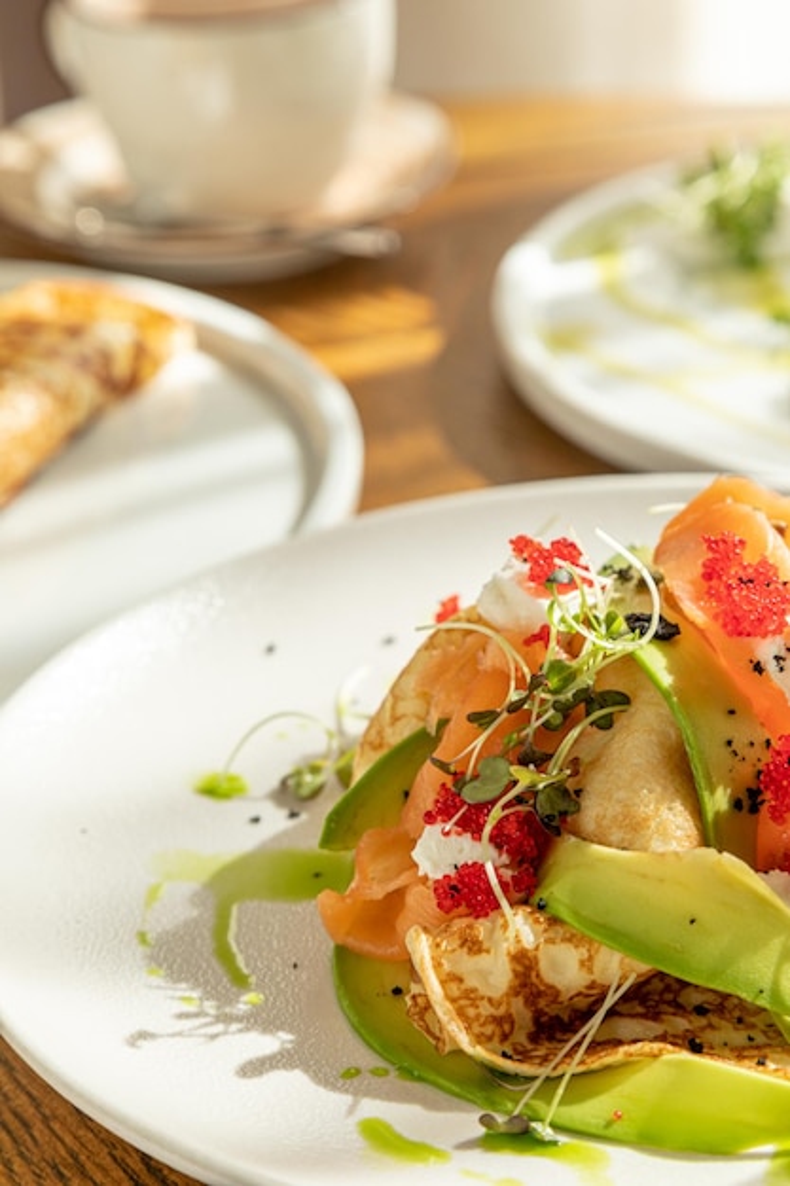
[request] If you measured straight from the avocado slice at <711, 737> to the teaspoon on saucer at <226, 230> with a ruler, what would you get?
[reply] 46.8 centimeters
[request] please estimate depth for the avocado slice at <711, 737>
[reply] 55.9 centimeters
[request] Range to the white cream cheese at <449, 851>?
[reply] 55.4 centimeters
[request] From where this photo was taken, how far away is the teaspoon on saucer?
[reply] 98.5 centimeters
